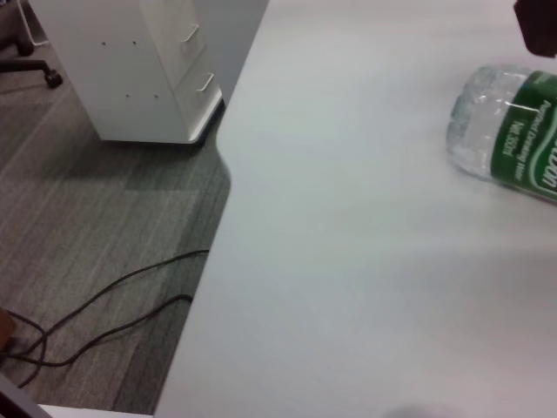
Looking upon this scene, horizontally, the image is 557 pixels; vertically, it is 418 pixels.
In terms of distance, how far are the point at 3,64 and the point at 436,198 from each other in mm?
2385

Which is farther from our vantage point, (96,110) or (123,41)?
(96,110)

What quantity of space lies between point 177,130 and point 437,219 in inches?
55.09

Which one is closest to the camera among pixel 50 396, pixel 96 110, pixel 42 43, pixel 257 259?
pixel 257 259

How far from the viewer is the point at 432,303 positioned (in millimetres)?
254

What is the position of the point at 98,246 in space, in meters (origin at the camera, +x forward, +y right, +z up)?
(1.462, -0.511, -0.101)

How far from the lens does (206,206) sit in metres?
1.497

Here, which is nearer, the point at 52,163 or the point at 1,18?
the point at 52,163

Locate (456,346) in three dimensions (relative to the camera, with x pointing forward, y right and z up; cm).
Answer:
(23.6, 7.7, -6.0)

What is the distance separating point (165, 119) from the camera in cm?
158.5

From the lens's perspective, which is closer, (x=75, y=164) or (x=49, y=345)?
(x=49, y=345)

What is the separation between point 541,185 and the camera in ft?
0.852

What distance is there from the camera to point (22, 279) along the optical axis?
1.425m

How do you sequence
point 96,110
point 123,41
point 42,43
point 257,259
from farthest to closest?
1. point 42,43
2. point 96,110
3. point 123,41
4. point 257,259

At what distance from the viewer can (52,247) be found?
1.494m

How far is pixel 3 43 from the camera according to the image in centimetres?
244.0

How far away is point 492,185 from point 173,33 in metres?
1.309

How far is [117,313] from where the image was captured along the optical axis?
1.291 metres

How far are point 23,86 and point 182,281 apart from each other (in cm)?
140.1

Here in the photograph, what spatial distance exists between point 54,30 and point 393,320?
146.7 centimetres

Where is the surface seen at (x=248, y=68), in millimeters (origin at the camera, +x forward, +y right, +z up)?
(439, -30, 118)

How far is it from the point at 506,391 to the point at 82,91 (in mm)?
1602

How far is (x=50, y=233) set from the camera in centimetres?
153.6
